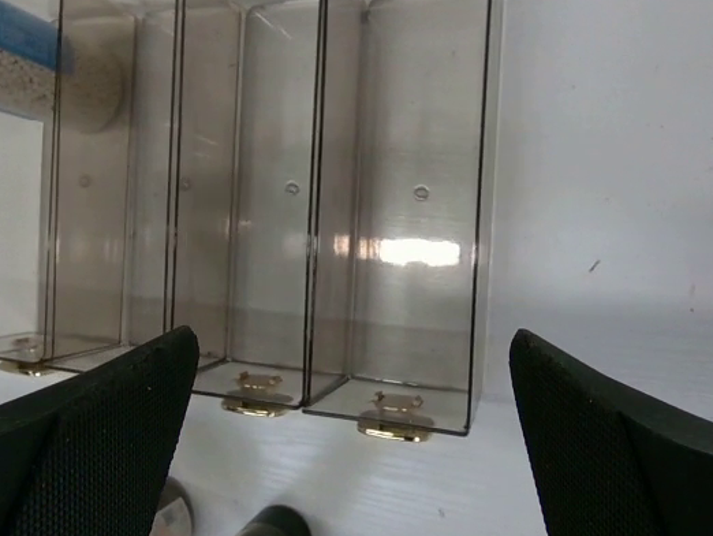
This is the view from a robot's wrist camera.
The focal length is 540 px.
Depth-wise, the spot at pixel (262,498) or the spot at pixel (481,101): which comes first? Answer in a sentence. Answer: The nearer one is the spot at pixel (481,101).
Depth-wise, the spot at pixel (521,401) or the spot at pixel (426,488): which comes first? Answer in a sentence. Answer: The nearer one is the spot at pixel (521,401).
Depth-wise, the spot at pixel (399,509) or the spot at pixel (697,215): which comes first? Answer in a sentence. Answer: The nearer one is the spot at pixel (697,215).
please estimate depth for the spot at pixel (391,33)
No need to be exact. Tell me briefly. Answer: Somewhere near 30 centimeters.
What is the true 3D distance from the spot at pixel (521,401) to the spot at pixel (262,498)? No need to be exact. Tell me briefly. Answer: ~25 centimeters
